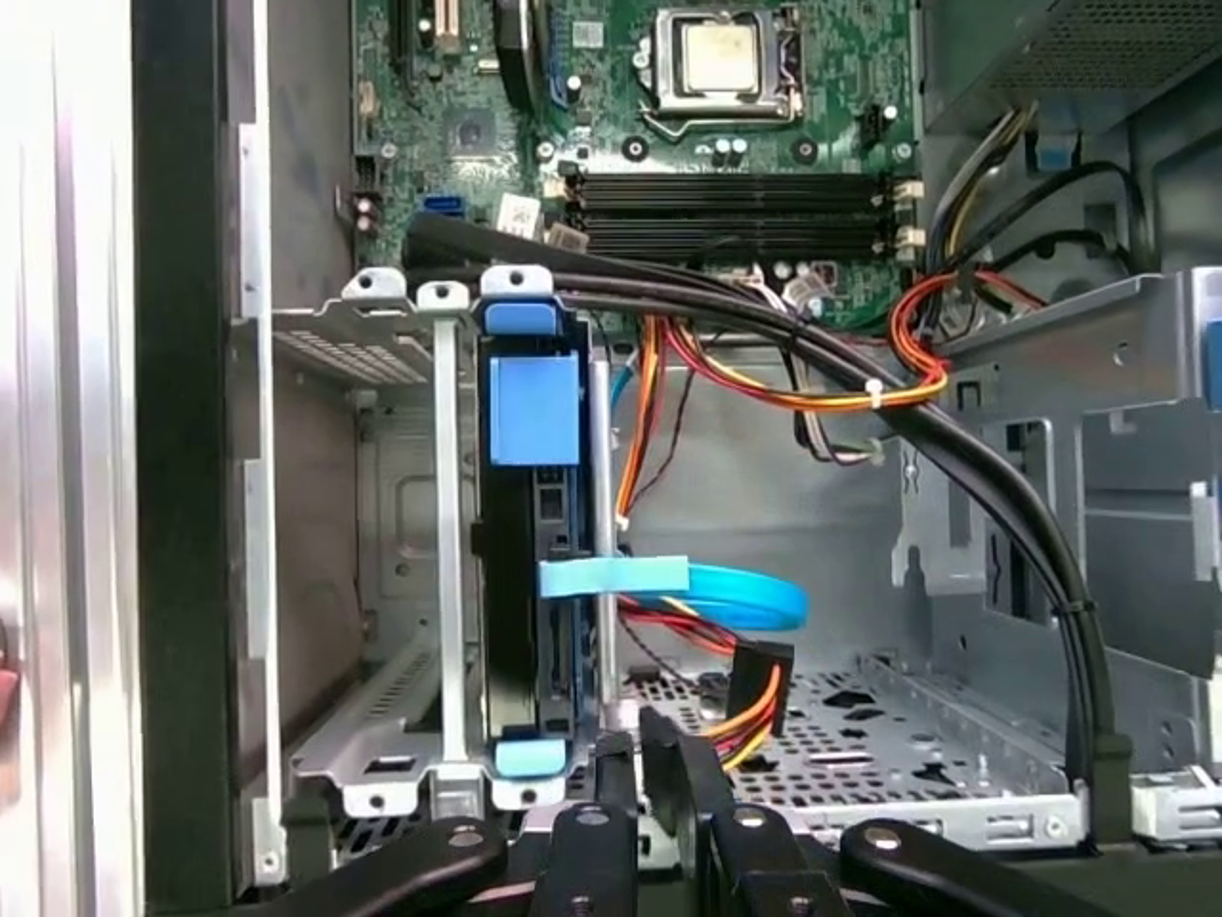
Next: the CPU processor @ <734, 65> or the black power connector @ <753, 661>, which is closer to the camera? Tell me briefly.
Should be the black power connector.
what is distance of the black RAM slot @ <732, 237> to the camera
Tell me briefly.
Depth: 32.2 cm.
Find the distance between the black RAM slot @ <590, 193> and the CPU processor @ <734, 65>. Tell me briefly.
Straight line: 8.5 cm.
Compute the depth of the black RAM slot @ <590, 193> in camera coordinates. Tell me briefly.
31.8 cm, roughly.
